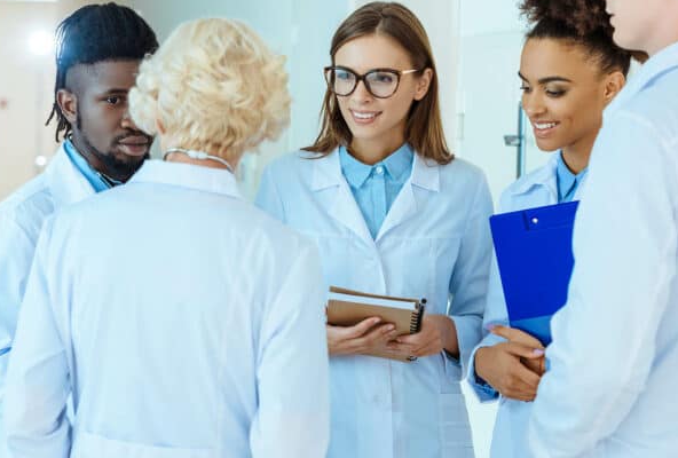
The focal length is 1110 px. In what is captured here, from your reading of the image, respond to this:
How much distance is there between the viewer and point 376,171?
2.29m

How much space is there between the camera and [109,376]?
152cm

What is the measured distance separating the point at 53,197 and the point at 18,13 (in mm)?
17448

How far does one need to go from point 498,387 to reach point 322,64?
3784mm

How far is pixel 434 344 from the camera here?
2.12 m

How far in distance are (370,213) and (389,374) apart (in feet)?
1.10

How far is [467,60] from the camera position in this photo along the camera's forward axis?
411 cm

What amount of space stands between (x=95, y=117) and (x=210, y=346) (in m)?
0.63

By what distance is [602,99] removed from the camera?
2.10m

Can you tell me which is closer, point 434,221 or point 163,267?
point 163,267

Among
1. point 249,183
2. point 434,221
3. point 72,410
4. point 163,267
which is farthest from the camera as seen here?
point 249,183

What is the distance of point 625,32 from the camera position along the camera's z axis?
161cm

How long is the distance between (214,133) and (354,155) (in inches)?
32.2

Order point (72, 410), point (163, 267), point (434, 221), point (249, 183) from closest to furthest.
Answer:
1. point (163, 267)
2. point (72, 410)
3. point (434, 221)
4. point (249, 183)

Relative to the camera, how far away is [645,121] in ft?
4.74

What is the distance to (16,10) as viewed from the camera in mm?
18277

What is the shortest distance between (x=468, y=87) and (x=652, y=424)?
8.90 ft

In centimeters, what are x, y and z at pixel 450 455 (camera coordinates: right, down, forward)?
(22, 44, 218)

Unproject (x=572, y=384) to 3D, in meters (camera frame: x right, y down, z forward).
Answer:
(0.31, 0.21, 1.51)

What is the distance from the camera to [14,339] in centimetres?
168

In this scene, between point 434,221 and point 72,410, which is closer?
point 72,410

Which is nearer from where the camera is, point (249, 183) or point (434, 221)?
point (434, 221)

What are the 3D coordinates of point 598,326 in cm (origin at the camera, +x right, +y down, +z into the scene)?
(34, 13, 146)
